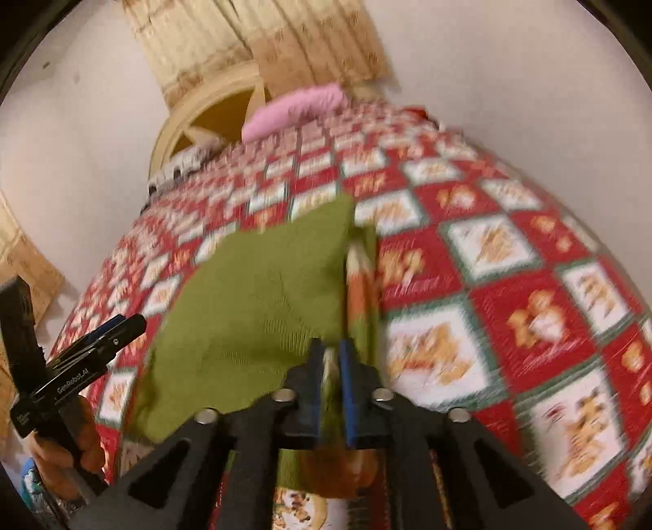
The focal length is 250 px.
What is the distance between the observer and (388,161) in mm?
397

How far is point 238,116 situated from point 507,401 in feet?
5.914

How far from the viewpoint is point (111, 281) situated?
55.2cm

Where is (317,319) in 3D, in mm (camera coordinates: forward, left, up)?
(165, 7, -24)

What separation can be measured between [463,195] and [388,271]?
16.2 cm

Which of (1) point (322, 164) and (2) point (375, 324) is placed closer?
(2) point (375, 324)

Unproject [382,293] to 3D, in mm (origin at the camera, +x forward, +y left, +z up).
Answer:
(208, -46, -9)

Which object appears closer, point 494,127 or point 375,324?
point 375,324

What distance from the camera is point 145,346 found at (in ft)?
0.890

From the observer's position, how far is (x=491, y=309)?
0.525ft

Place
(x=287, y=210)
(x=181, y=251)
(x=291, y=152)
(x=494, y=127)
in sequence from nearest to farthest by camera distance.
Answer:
(x=287, y=210)
(x=181, y=251)
(x=291, y=152)
(x=494, y=127)

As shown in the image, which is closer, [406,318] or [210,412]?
[210,412]

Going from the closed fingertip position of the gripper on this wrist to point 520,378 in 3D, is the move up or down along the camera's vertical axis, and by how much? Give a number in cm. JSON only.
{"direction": "down", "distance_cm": 2.5}

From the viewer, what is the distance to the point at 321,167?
47.2cm

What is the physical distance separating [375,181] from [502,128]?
1.373m

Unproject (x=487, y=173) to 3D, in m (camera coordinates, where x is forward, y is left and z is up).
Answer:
(0.308, -0.250, 0.171)

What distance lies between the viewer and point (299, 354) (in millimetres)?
159

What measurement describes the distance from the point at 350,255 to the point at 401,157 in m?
0.310

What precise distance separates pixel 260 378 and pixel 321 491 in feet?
0.286

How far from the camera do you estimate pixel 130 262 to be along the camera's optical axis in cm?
58.5

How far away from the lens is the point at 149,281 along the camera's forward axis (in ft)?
1.364

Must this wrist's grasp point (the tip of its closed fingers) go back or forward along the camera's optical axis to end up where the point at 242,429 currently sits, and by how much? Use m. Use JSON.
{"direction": "back", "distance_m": 0.065}

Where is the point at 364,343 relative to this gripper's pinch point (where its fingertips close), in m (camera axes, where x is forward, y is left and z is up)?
(0.020, -0.021, -0.001)

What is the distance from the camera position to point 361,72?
3.689ft

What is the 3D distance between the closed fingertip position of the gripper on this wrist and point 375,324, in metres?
0.054

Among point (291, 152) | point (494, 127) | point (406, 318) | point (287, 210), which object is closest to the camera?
point (406, 318)

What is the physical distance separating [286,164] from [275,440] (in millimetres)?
641
